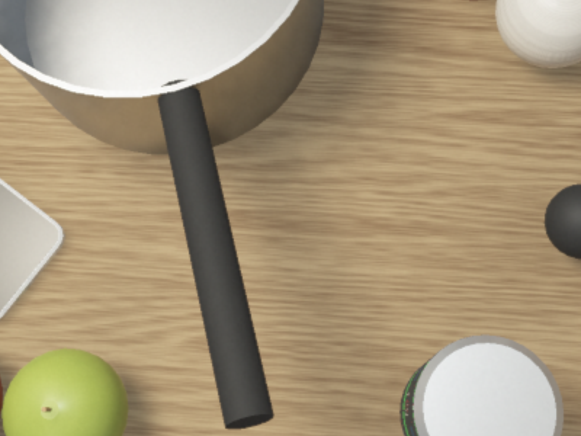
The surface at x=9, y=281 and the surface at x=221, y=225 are 18.4 cm apart.
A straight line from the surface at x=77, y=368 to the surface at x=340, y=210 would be 17.8 cm long.
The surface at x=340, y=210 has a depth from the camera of 58.0 cm.
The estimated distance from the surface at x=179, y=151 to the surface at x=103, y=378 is 13.6 cm.
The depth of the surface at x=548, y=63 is 55.7 cm.
